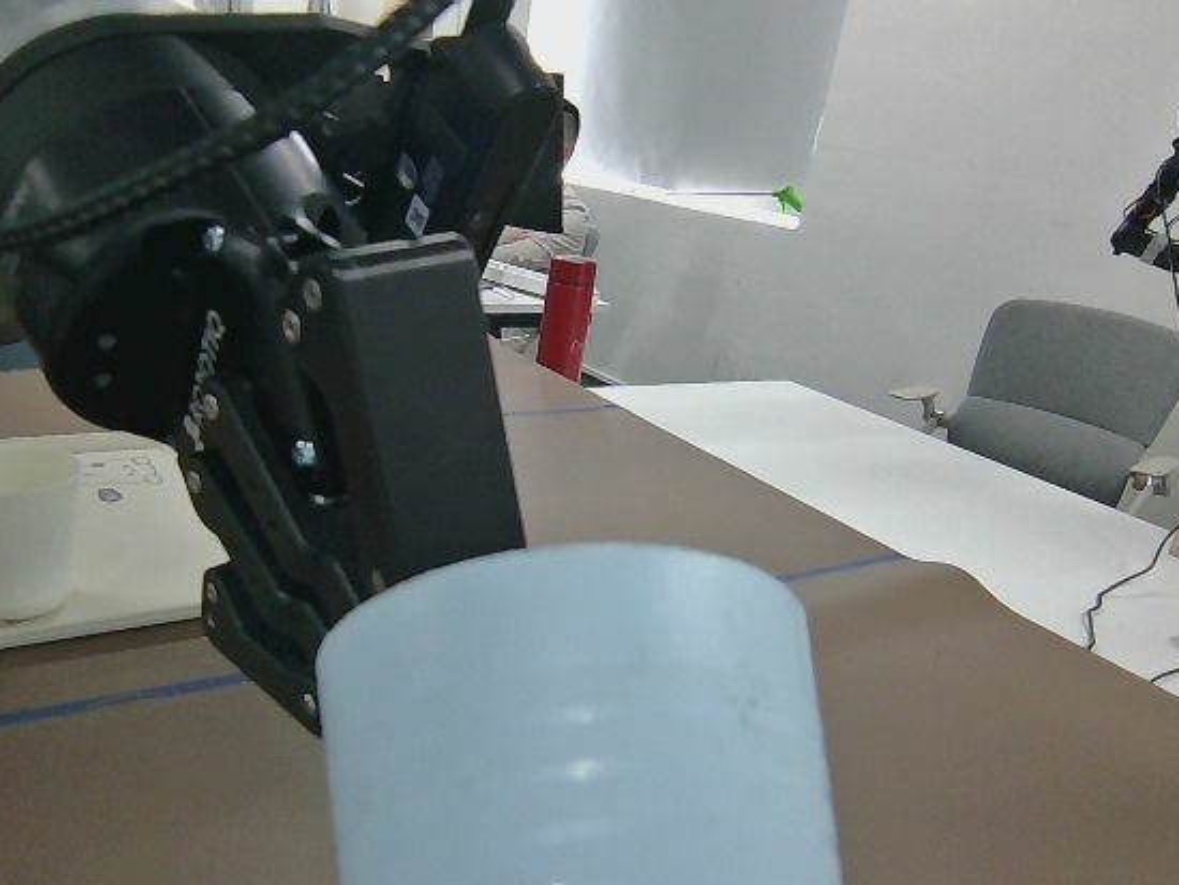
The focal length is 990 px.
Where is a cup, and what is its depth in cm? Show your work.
Pixel: (9, 493)
Edge pixels: (5, 442), (5, 620)
Span in the image = 620 - 442 = 178 px
True span ≈ 10.1 cm
Depth = focal length × true span / span in the image = 990 × 10.1 / 178 = 56.2 cm
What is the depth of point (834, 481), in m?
1.310
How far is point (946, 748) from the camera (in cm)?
55.9
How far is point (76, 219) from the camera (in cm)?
19.8
